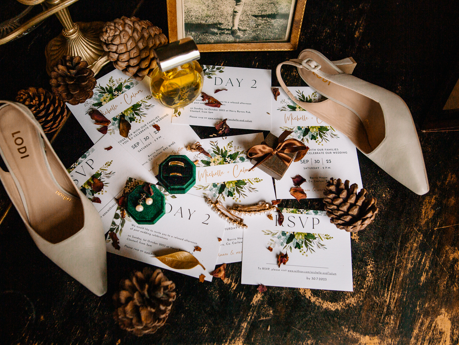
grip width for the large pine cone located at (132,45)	6.8 cm
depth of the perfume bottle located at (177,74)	45.1 cm
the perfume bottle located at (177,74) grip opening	6.3 cm
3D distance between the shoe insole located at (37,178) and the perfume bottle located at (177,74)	21.1 cm
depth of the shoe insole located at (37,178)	43.9 cm
